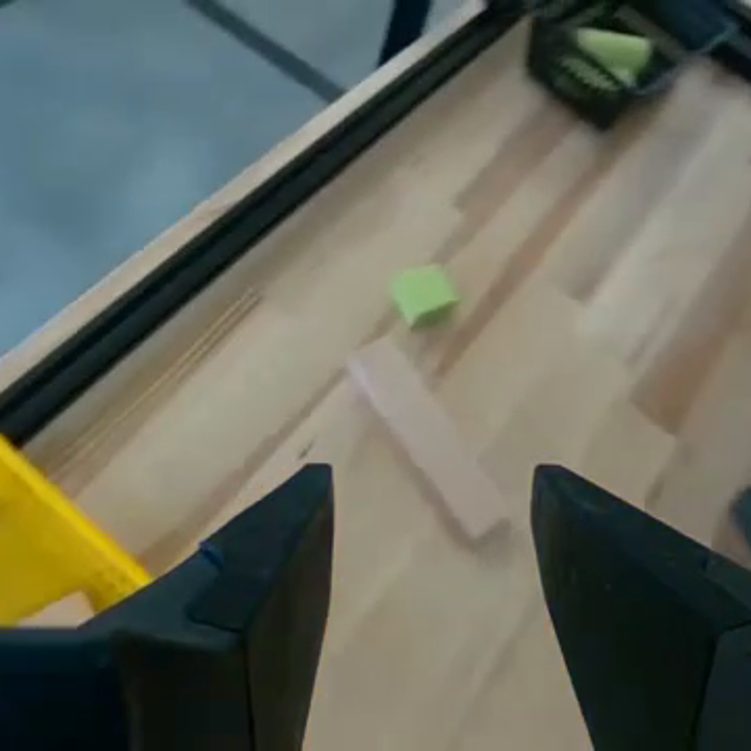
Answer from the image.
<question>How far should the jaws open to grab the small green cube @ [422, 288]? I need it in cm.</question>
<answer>3.6</answer>
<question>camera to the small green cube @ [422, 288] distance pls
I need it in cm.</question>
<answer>41.4</answer>
